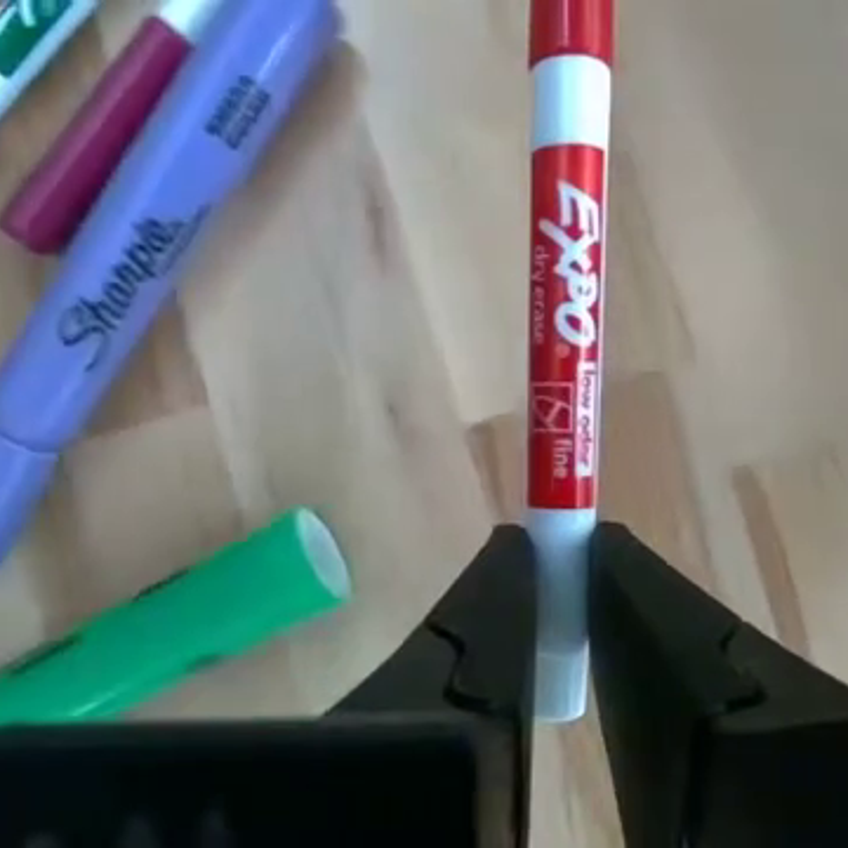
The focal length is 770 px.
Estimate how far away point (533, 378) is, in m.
0.10
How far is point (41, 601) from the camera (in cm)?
14.8
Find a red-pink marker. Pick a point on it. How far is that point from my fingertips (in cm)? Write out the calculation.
Where the fingertips would meet: at (565, 554), depth ≈ 10.9 cm
Red-pink marker: at (45, 210), depth ≈ 13.8 cm
Forward = object depth − fingertip depth = 13.8 − 10.9 = 2.9 cm
Right of the fingertips ≈ -9.2 cm
Down from the fingertips ≈ -5.7 cm
Total distance = √(forward² + right² + down²) = √(2.9² + (-9.2)² + (-5.7)²) = 11.2 cm
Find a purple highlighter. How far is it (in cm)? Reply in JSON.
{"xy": [272, 36], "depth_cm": 13.1}
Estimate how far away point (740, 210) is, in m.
0.14
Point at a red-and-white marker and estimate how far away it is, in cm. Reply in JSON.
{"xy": [554, 161], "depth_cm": 9.5}
